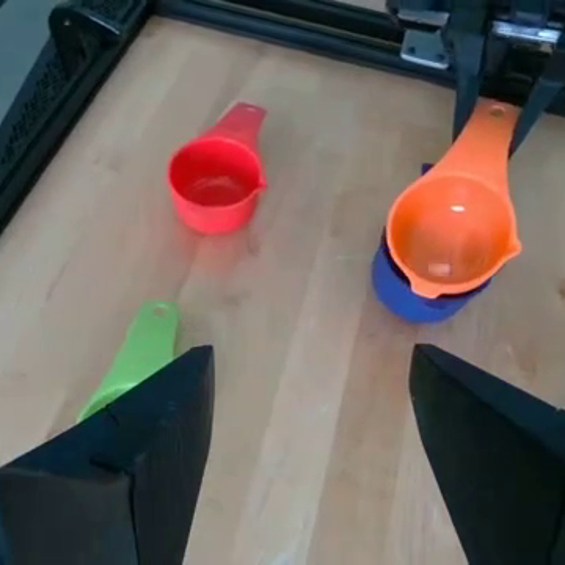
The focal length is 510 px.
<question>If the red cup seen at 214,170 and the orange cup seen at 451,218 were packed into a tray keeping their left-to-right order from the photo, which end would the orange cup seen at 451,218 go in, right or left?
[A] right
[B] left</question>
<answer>[A]</answer>
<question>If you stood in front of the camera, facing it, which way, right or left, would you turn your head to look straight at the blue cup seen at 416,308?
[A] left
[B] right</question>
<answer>[A]</answer>
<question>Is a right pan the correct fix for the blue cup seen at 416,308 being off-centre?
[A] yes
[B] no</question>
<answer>[A]</answer>
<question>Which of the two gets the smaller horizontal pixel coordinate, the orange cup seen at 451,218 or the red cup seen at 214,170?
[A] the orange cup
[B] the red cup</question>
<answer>[B]</answer>
